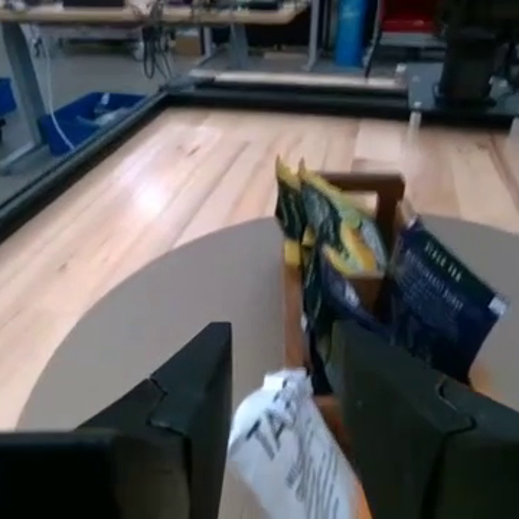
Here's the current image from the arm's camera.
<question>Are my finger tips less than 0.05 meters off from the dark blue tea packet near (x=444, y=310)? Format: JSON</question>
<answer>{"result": false}</answer>
